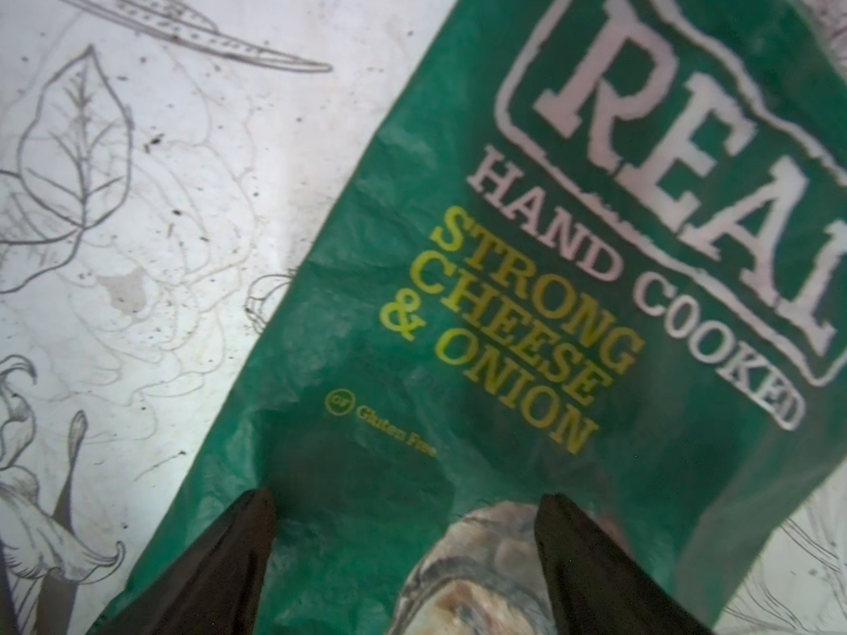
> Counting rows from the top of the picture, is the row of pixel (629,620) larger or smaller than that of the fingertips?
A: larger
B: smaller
A
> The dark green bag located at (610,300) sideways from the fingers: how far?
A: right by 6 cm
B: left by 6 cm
A
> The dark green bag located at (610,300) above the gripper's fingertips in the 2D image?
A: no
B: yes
B
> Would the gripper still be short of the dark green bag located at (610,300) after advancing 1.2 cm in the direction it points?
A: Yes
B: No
A
